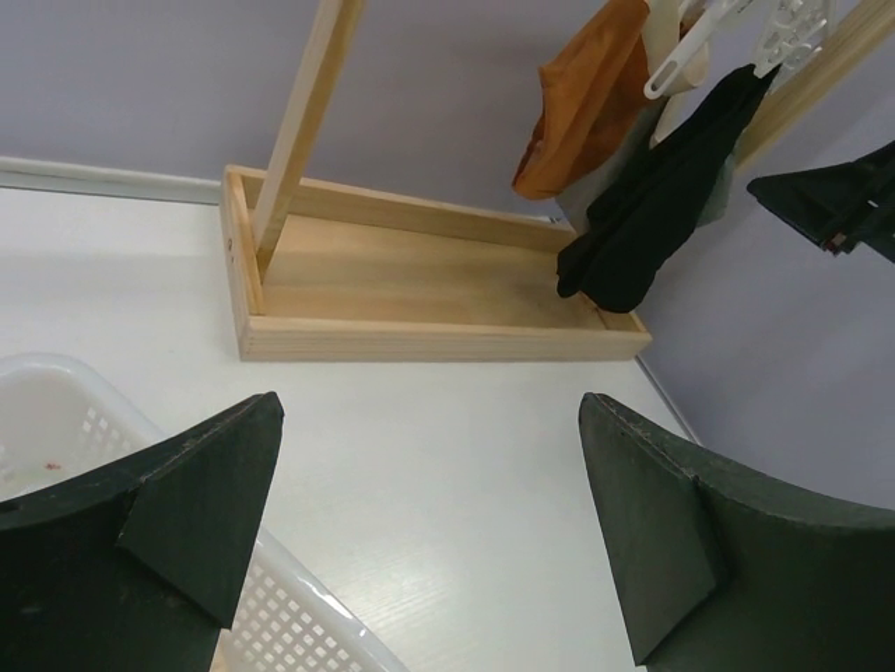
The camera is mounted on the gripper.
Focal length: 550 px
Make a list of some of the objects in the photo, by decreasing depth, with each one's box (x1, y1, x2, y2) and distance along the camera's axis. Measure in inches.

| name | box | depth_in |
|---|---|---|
| gray cloth | [555, 99, 736, 235] | 25.1 |
| wooden rack | [221, 0, 895, 361] | 24.7 |
| black cloth | [557, 64, 776, 312] | 22.2 |
| orange-brown cloth | [513, 0, 650, 200] | 19.7 |
| white plastic hanger | [642, 0, 709, 95] | 19.4 |
| white plastic basket | [0, 354, 406, 672] | 13.7 |

